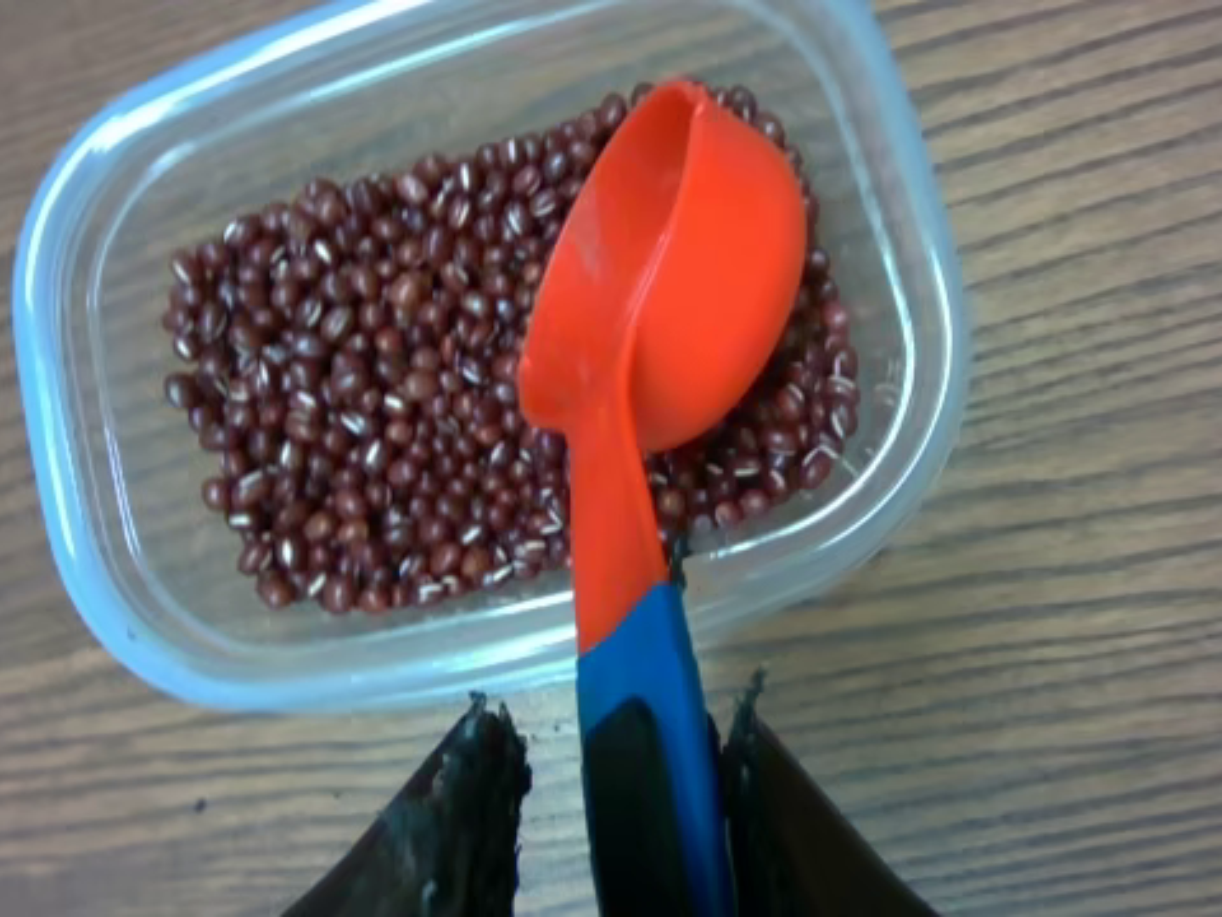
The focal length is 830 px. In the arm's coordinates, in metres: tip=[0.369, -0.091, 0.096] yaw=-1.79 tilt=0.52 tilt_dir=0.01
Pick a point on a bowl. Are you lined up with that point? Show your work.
Bowl: at (283, 131)
Where the gripper would land: (687, 634)
Error right in the image ≈ -0.076 m
Error up in the image ≈ 0.102 m
Image right, in the arm's axes = (cos(yaw), sin(yaw)) = (cos(-1.79), sin(-1.79)) = (-0.217, -0.976)
Image up, in the arm's axes = (-sin(yaw), cos(yaw)) = (0.976, -0.217)
Move = error right * image right + error up * image up = -0.076 * (-0.217, -0.976) + 0.102 * (0.976, -0.217) = (0.116, 0.052) m
New position = tip + move = (0.369, -0.091) + (0.116, 0.052) = (0.485, -0.039) m
Distance to move = sqrt(0.116^2 + 0.052^2) = 0.127 m
Lined up (within 0.02 m)? 0.127 >= 0.02, so no
